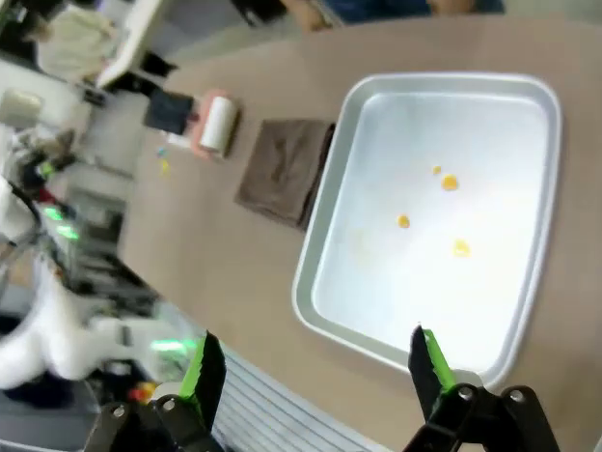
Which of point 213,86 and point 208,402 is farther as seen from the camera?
point 213,86

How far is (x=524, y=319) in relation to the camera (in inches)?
11.32

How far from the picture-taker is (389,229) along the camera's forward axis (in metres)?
0.431

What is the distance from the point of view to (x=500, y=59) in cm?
36.6

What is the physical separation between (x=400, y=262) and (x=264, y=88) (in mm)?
440

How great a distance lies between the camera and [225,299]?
2.024 ft

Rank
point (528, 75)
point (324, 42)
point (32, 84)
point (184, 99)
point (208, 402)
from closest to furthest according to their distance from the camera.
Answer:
point (208, 402) < point (528, 75) < point (324, 42) < point (184, 99) < point (32, 84)

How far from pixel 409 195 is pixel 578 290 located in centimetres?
23.2

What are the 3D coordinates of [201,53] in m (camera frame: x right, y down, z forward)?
(-0.826, -1.431, 2.607)

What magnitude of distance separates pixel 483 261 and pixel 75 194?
257.6 cm

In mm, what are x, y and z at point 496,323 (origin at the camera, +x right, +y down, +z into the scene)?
(207, 102, 324)

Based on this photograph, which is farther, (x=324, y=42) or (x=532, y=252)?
(x=324, y=42)

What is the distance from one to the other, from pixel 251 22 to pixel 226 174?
197.4cm

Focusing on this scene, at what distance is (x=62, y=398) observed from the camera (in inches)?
94.10

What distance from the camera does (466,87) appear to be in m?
0.382

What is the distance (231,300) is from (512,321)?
45.5 cm

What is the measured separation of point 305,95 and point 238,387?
0.629 metres

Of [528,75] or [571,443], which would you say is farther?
[528,75]

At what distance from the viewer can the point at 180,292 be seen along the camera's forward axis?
2.368 feet

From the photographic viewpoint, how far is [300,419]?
60.5 centimetres

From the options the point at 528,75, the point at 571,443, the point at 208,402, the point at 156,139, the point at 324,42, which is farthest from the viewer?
the point at 156,139

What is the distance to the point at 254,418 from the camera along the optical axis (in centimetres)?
70.0

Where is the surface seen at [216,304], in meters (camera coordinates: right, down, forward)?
(-0.157, 0.146, 0.633)
